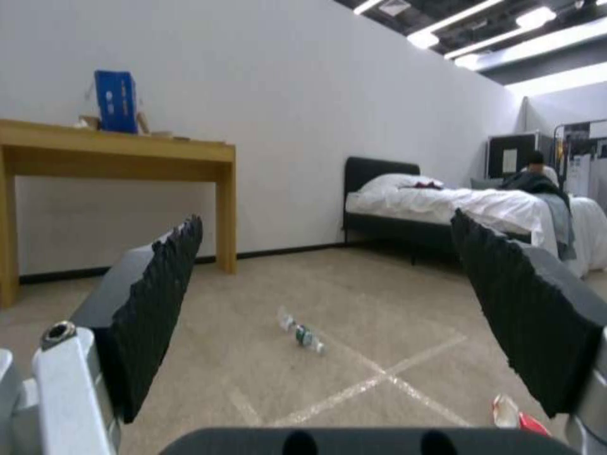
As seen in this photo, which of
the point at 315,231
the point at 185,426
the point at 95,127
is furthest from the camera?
the point at 315,231

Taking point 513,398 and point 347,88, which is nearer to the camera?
point 513,398

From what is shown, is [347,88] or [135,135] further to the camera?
[347,88]

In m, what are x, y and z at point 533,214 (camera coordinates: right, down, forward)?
(1.568, -0.066, 2.107)

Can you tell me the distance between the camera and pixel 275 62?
10.065ft

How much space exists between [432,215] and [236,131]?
6.132 feet

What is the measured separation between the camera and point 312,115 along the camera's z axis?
336.3 cm

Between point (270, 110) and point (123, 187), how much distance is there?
141.0 centimetres

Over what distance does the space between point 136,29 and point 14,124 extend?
3.359 ft

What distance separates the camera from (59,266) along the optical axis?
2.211 m

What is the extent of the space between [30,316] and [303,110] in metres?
2.545

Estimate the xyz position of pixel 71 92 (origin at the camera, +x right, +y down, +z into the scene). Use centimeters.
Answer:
(-163.6, -71.0, 215.4)

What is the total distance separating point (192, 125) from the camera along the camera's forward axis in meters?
2.650

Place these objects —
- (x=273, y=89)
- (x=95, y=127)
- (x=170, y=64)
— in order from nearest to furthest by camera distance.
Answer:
(x=95, y=127)
(x=170, y=64)
(x=273, y=89)

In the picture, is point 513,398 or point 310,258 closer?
point 513,398

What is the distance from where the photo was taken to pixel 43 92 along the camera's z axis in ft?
6.794

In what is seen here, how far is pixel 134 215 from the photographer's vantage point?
2.479 meters

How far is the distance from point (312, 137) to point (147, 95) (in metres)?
1.622

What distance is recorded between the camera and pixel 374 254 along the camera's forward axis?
3.399 m

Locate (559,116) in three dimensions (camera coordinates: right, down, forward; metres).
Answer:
(4.684, -1.529, 5.662)

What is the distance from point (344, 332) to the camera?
1.545m

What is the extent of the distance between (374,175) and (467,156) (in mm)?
2367

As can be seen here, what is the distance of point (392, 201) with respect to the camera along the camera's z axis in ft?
10.134
